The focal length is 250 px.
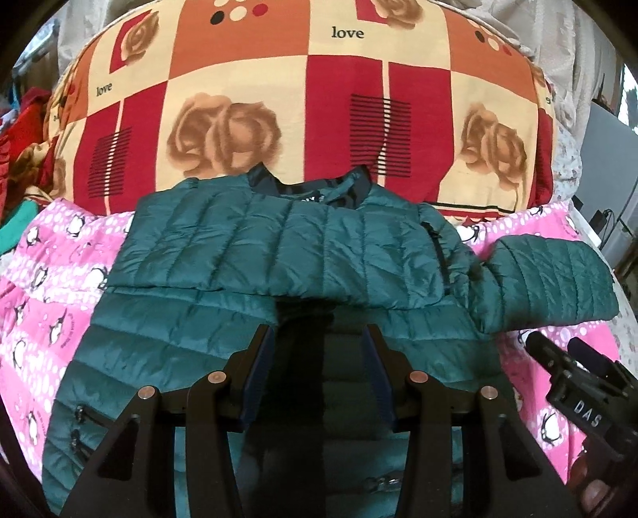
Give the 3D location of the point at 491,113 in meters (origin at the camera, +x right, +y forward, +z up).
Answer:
(0.342, 0.325, 0.304)

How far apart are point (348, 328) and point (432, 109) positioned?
15.07 inches

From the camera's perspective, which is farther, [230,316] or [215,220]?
[215,220]

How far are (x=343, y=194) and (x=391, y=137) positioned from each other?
0.450 feet

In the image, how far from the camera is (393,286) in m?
0.252

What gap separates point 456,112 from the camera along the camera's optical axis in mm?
324

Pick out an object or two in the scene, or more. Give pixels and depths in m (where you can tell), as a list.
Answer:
- green jacket (247, 247): 0.238 m
- big rose-print cushion (278, 92): 0.310 m
- pink penguin blanket (43, 287)

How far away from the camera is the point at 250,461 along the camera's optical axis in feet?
0.400

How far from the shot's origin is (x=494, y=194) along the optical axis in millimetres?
370

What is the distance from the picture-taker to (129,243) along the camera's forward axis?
228 millimetres

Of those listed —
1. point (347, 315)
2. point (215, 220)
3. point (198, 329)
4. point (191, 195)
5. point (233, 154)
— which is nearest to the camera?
point (198, 329)

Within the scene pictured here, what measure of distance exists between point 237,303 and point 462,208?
0.396 meters

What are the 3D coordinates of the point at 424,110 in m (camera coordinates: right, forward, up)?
(0.179, 0.328, 0.266)

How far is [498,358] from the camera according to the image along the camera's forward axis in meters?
0.200

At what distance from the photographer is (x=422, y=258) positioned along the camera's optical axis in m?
0.269

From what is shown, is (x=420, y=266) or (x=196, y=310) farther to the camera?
(x=420, y=266)

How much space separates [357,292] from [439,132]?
32.7 centimetres

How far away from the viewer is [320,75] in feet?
0.991
